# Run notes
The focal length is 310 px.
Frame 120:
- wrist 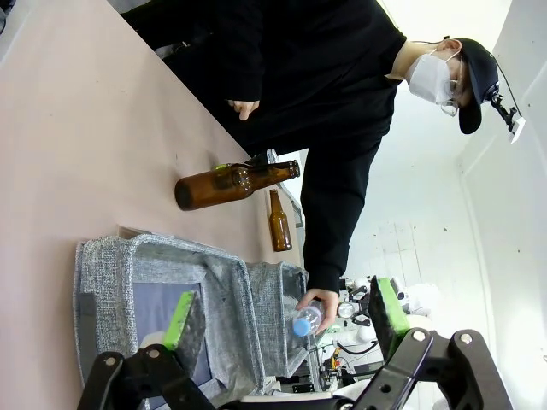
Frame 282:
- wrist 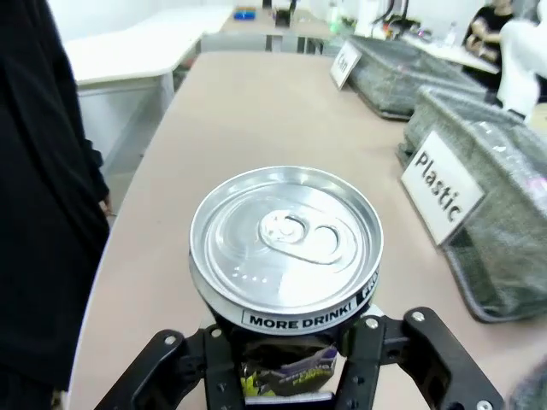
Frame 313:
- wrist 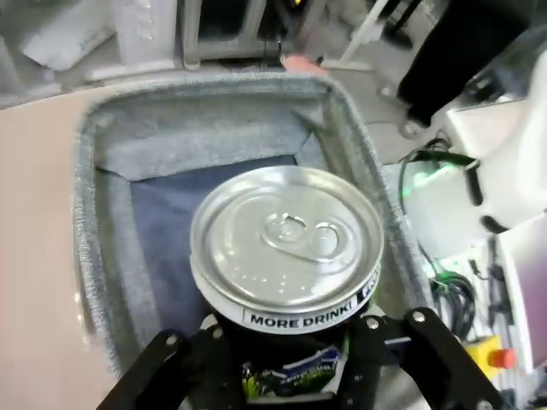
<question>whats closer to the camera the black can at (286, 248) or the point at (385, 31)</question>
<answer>black can at (286, 248)</answer>
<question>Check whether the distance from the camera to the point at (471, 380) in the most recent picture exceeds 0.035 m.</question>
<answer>Yes.</answer>
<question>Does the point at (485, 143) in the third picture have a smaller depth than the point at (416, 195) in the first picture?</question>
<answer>Yes.</answer>
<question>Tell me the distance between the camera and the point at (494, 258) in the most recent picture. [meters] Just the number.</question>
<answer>0.51</answer>
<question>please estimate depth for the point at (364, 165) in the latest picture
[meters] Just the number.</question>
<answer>0.25</answer>
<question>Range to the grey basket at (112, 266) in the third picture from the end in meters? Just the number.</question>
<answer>0.23</answer>
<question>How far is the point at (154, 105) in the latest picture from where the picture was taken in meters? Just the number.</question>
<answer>0.22</answer>
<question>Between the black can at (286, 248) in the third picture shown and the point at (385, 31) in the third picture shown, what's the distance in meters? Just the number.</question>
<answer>2.25</answer>
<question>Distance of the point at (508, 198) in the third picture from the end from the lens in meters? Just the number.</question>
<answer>2.44</answer>
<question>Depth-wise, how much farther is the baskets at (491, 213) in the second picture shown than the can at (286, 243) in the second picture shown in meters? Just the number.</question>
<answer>0.12</answer>
